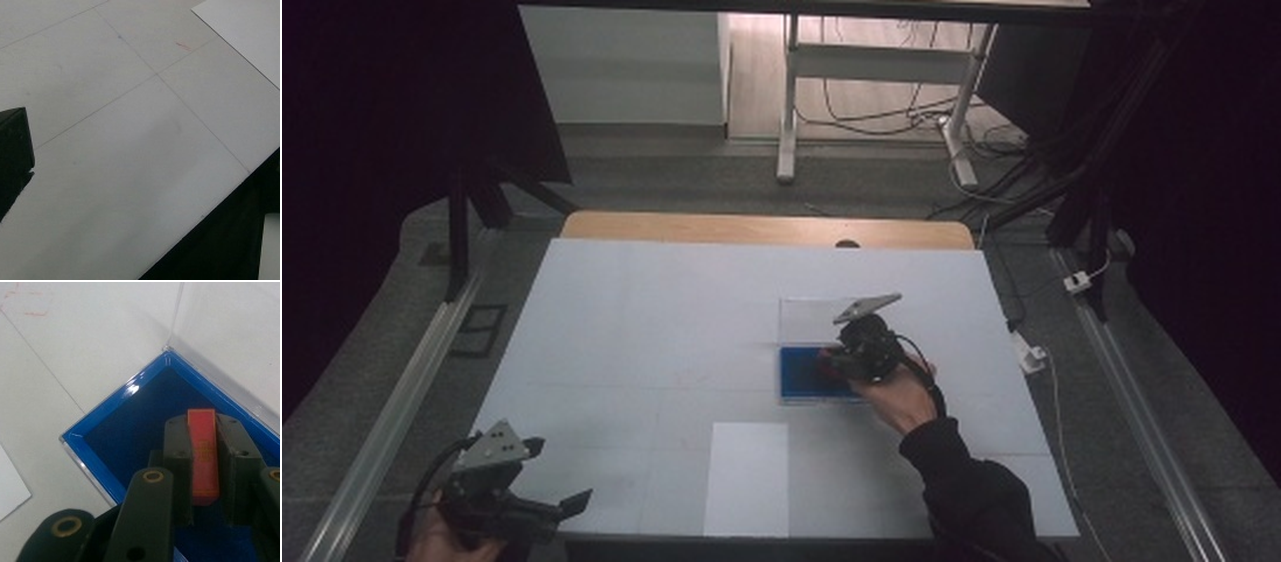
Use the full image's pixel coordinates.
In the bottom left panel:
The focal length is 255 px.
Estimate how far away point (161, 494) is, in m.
0.064
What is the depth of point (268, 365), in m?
0.170
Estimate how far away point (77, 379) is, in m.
0.175
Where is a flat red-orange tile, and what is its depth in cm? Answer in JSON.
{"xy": [203, 462], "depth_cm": 9.2}
